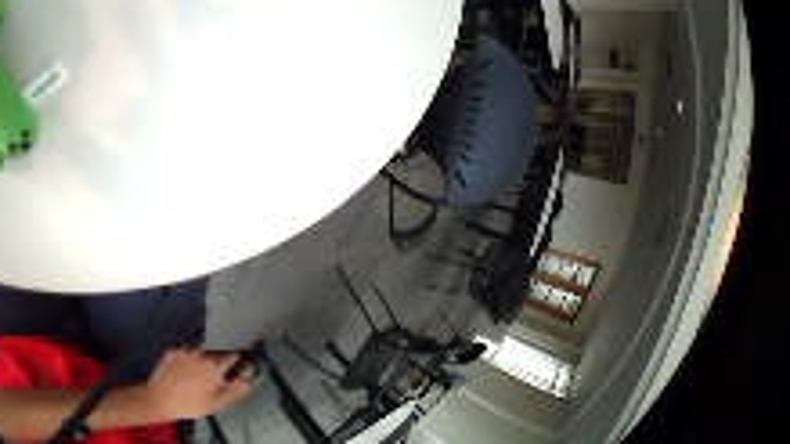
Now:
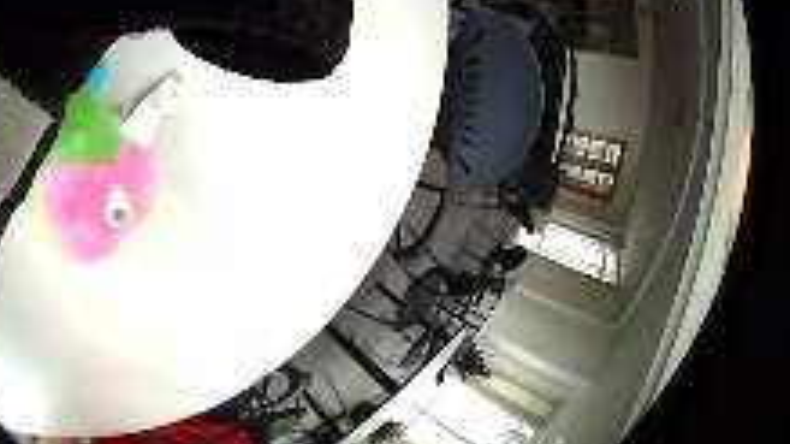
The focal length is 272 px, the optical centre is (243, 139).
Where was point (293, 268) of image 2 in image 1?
[344, 74]
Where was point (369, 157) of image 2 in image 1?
[405, 27]
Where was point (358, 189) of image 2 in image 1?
[396, 46]
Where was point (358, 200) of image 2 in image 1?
[395, 56]
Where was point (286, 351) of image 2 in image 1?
[308, 204]
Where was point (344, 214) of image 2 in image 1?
[385, 58]
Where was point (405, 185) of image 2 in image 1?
[426, 84]
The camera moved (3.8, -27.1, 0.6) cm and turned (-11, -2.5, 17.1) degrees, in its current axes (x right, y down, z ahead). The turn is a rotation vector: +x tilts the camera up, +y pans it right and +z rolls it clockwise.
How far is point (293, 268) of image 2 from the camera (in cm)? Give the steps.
Match in image 1: (344, 74)
Lens distortion: too large to triangulate
Depth by eye ≈ 24.1 cm
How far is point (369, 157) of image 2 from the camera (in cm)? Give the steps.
Match in image 1: (405, 27)
Lens distortion: too large to triangulate
Depth by eye ≈ 25.0 cm
